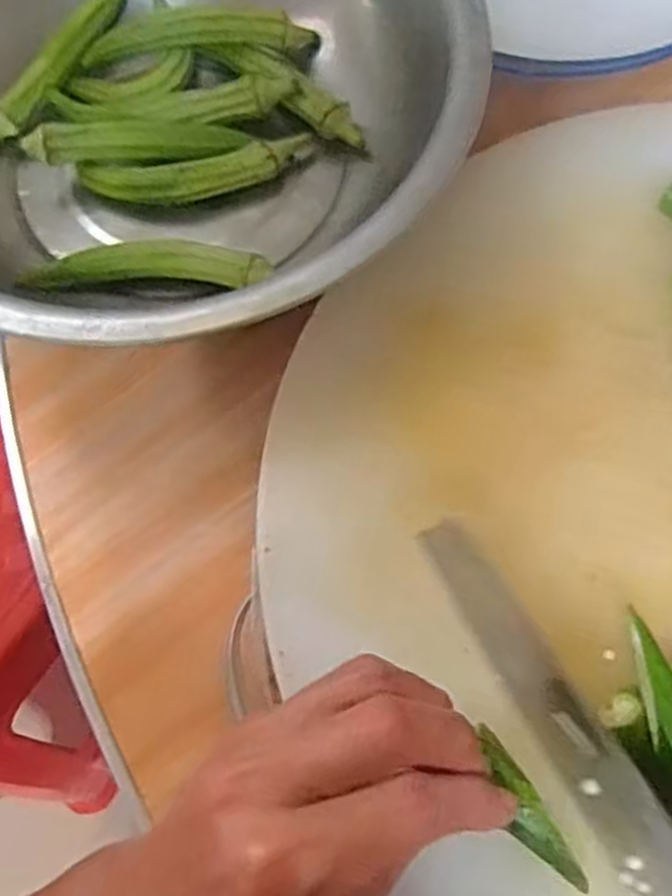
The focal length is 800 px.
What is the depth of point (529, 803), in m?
0.28
